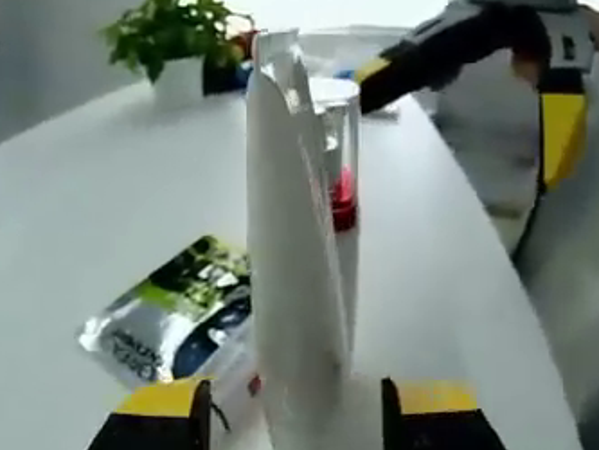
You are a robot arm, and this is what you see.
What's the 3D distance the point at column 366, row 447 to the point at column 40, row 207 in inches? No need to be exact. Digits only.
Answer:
20
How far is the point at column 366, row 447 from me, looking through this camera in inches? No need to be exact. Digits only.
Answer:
7
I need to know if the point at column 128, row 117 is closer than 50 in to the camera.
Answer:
yes
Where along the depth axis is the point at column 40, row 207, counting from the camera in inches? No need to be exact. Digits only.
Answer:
17
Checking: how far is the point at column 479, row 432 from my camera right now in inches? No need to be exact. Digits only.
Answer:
3
